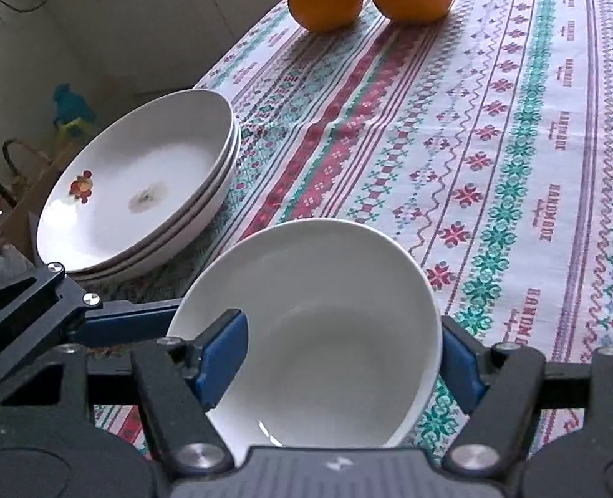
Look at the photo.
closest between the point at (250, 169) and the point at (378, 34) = the point at (250, 169)
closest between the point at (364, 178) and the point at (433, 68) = the point at (364, 178)
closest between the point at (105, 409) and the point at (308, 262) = the point at (308, 262)
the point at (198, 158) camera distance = 13.4 inches
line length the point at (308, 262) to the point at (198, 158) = 8.1 inches
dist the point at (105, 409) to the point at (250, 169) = 7.8 inches
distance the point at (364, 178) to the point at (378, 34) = 8.0 inches
